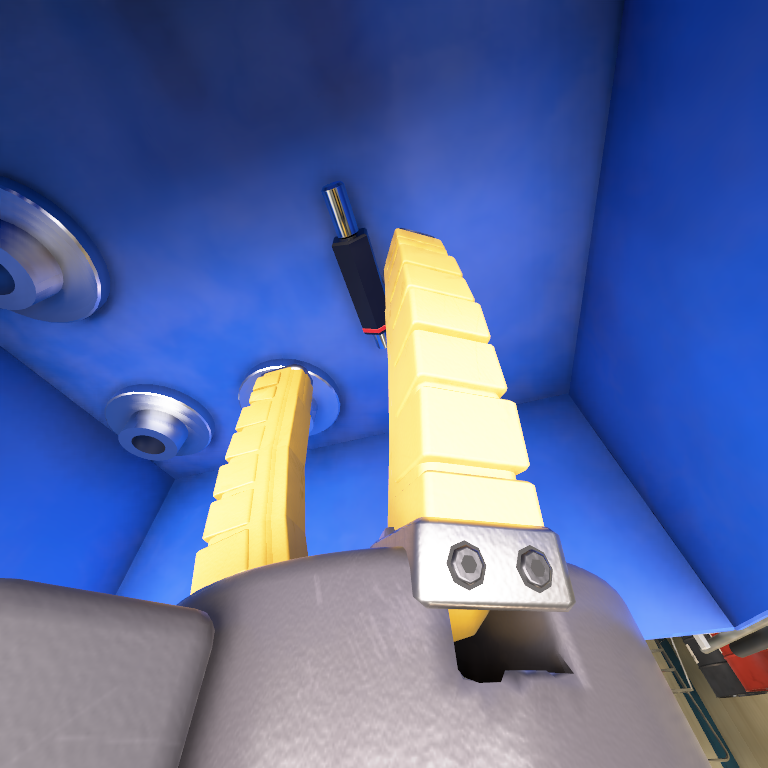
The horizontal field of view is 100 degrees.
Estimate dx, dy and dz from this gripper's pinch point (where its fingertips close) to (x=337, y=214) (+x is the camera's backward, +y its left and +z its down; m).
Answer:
(-0.021, 0.021, -0.076)

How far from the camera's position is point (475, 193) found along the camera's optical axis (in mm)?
172

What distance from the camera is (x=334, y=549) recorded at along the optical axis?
230 mm

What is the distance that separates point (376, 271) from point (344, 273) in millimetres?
18

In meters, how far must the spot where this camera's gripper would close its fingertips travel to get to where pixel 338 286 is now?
0.09

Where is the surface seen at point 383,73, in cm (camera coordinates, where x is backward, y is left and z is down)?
(-14.0, 0.0, -13.7)

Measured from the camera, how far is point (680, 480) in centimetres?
16.3

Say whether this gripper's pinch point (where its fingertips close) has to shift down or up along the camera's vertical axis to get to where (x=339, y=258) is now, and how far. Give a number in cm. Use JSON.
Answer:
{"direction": "up", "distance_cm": 5.9}

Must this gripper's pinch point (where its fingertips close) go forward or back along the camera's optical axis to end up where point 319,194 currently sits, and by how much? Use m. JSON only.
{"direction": "forward", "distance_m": 0.028}

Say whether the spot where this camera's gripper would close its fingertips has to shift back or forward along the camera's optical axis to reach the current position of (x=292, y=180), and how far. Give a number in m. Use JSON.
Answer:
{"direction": "forward", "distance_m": 0.024}

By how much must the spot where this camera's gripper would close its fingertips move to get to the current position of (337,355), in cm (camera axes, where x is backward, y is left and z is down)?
(-9.7, 3.3, -1.1)

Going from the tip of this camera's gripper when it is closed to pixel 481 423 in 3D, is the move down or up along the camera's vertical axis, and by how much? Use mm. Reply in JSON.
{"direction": "down", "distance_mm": 16}

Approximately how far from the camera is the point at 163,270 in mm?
192

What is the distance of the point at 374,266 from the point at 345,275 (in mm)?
17

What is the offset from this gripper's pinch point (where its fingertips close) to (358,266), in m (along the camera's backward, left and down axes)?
(-0.034, 0.012, -0.054)

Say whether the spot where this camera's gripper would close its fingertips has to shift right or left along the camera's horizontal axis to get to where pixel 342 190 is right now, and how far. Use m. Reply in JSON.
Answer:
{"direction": "left", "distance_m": 0.018}

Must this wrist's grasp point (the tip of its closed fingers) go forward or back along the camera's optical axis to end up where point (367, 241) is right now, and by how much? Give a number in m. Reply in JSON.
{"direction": "forward", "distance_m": 0.030}

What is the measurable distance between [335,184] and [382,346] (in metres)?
0.10

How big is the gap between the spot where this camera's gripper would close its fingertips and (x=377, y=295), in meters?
0.06

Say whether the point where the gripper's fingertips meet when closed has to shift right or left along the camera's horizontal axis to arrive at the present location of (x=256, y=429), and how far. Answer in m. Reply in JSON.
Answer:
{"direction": "left", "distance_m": 0.044}
